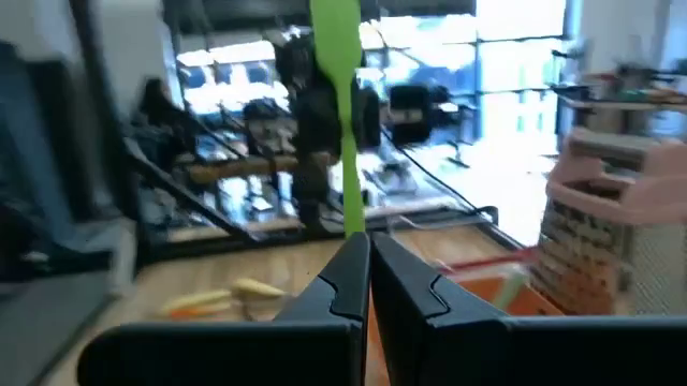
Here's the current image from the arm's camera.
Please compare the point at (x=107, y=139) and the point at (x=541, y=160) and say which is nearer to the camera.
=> The point at (x=107, y=139)
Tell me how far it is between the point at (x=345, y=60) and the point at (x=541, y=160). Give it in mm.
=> Approximately 3923 millimetres
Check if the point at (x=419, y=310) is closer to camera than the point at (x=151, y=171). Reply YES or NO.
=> YES
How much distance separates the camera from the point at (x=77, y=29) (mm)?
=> Approximately 595 millimetres
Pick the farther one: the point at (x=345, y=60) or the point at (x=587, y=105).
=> The point at (x=587, y=105)
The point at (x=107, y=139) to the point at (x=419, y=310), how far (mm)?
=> Approximately 752 millimetres
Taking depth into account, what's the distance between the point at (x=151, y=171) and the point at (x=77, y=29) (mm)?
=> Approximately 268 millimetres
